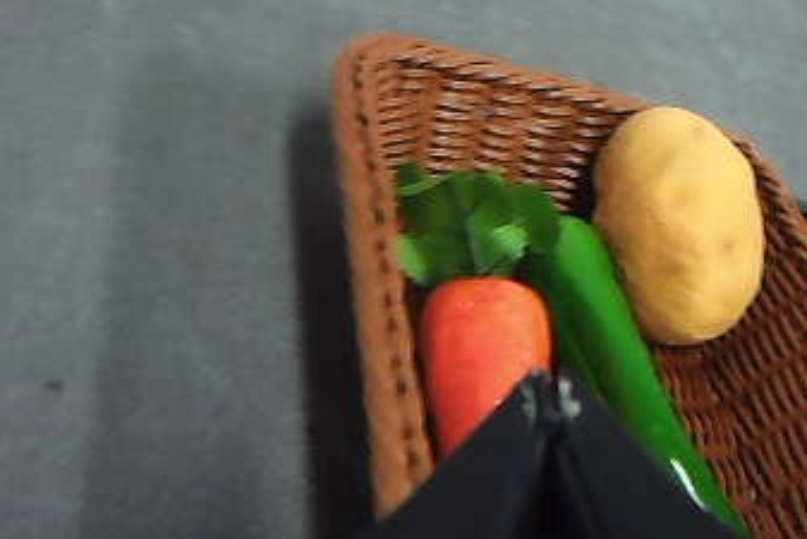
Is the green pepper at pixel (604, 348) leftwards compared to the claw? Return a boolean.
false
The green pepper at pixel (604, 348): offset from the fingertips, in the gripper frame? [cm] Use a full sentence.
Measured from the fingertips in the gripper's own frame, the green pepper at pixel (604, 348) lies 1.7 centimetres to the right, 10.6 centimetres down and 21.6 centimetres forward.
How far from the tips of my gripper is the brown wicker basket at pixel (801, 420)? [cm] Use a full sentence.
Measured at the fingertips, my distance to the brown wicker basket at pixel (801, 420) is 28.2 centimetres.
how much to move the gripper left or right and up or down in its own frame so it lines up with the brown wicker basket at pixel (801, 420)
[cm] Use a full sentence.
To center the brown wicker basket at pixel (801, 420) on the tool axis, the gripper moves 8.8 centimetres to the right and 14.1 centimetres down.
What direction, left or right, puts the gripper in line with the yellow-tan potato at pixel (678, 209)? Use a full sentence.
The lateral correction needed for the yellow-tan potato at pixel (678, 209) is to the right.
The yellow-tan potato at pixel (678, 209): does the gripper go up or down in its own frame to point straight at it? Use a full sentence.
In gripper coordinates, pointing straight at the yellow-tan potato at pixel (678, 209) requires the gripper to move down.
